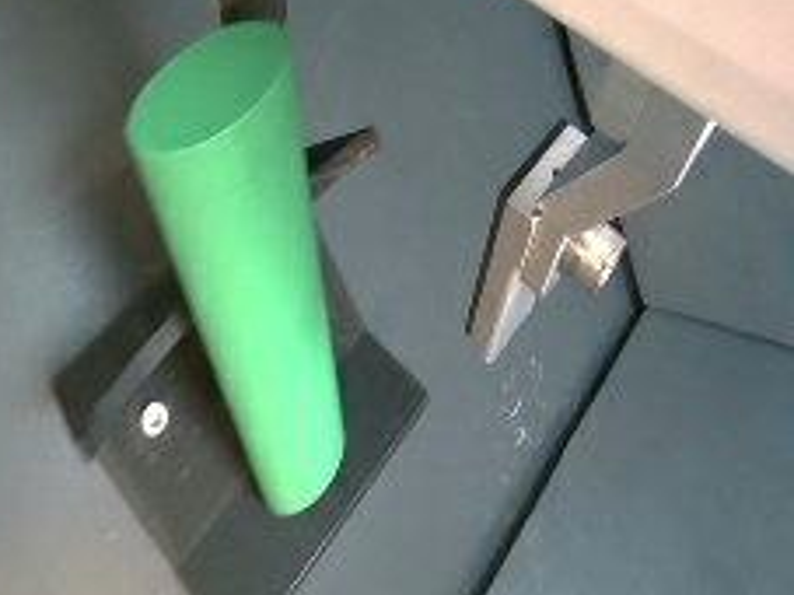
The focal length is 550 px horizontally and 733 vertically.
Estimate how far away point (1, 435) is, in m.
0.197
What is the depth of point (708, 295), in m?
0.392
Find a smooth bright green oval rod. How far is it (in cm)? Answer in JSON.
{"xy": [218, 134], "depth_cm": 11.7}
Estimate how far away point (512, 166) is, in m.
0.337
